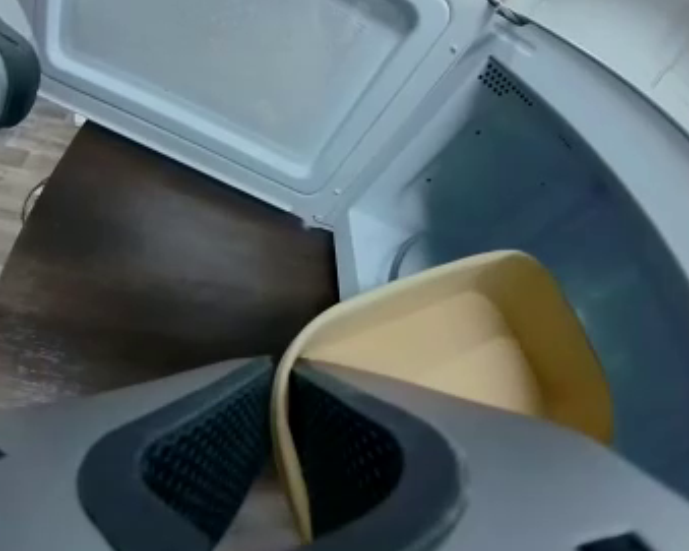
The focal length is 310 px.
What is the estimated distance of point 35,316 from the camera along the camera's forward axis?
13.7cm

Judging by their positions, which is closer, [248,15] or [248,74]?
[248,15]

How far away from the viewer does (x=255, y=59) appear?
0.595ft

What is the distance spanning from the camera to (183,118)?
8.34 inches

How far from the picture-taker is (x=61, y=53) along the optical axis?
148 mm

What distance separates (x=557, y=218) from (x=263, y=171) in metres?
0.348

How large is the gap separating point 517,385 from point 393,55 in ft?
0.744

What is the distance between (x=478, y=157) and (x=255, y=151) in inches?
8.24

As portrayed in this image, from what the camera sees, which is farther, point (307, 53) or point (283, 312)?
point (283, 312)

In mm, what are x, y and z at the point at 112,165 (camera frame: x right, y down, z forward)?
(-199, -89, 206)

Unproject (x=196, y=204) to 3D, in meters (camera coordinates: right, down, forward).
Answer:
(-0.130, -0.060, 0.244)

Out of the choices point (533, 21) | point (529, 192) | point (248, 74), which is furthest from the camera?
point (529, 192)

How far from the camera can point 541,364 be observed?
0.183 metres

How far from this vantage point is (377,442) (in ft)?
0.250

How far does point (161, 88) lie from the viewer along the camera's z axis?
0.632ft

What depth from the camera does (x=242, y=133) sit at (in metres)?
0.233

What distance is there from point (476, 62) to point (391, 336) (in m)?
0.188

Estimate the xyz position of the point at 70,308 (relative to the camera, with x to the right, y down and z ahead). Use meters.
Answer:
(-0.173, 0.030, 0.153)

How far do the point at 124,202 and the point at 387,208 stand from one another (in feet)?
0.783

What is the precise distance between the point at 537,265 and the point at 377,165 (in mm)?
148

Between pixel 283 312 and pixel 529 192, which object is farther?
pixel 529 192

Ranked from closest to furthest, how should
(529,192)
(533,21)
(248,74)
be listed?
(533,21)
(248,74)
(529,192)

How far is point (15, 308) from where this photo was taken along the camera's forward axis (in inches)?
5.08
